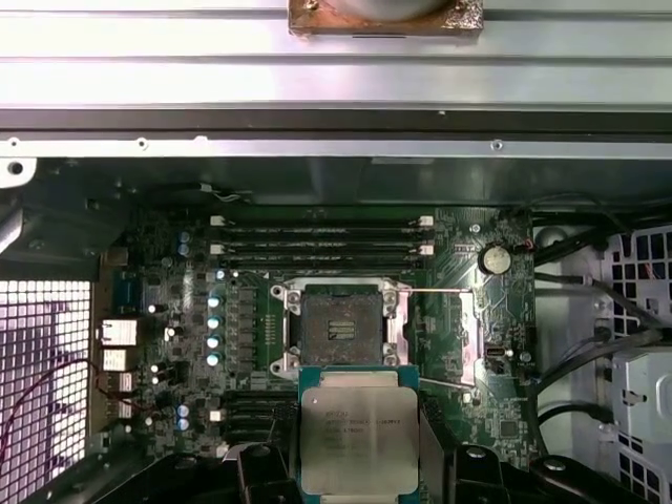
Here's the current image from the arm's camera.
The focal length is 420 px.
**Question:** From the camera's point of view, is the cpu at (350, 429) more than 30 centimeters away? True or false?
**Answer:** False

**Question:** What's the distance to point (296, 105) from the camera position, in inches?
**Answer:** ~13.0 inches

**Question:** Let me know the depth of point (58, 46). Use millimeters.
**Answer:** ~330 millimeters

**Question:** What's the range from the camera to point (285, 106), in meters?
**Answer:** ~0.330 meters

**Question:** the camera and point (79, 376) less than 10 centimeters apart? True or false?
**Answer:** False

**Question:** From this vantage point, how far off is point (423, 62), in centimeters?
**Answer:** ~33.4 centimeters

